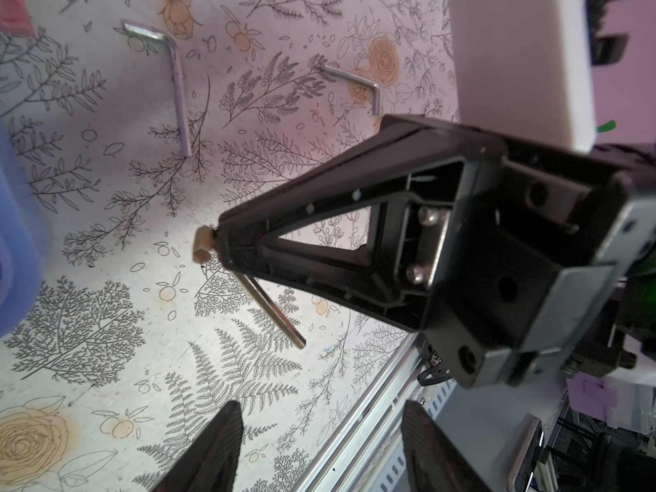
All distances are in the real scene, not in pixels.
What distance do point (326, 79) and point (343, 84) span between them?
0.060ft

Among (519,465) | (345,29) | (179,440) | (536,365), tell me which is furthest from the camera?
(519,465)

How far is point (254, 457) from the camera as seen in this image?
21.5 cm

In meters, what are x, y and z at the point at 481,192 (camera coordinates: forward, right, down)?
(0.081, 0.044, -0.014)

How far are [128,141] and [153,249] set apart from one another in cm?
5.9

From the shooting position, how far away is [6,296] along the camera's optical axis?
8.4 centimetres

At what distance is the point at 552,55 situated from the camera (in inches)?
2.89

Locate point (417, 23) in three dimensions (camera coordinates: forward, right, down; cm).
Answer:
(28.6, 9.0, -20.8)

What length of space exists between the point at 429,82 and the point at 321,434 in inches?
13.86

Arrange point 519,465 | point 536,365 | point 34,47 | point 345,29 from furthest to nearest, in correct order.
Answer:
point 519,465, point 345,29, point 34,47, point 536,365

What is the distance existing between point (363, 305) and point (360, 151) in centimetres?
5.3

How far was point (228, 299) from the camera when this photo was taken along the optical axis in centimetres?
19.5

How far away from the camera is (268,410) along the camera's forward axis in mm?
219

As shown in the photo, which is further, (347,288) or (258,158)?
(258,158)

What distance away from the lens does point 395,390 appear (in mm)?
307

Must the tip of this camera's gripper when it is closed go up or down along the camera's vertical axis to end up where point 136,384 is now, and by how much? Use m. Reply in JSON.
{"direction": "down", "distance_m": 0.026}

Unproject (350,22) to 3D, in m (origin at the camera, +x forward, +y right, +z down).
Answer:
(0.240, 0.019, -0.176)

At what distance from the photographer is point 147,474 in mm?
172

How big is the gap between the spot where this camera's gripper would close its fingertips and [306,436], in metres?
0.186

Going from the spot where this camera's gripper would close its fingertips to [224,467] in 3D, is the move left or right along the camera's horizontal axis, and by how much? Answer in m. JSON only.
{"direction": "left", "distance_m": 0.027}

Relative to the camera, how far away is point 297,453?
0.238 metres

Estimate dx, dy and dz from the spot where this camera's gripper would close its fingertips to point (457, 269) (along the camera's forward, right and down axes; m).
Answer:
(0.001, 0.046, -0.047)

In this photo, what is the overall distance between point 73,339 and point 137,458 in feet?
0.275

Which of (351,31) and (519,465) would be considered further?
(519,465)

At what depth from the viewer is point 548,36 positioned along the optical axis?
2.85 inches

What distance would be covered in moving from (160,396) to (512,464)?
65.3 cm
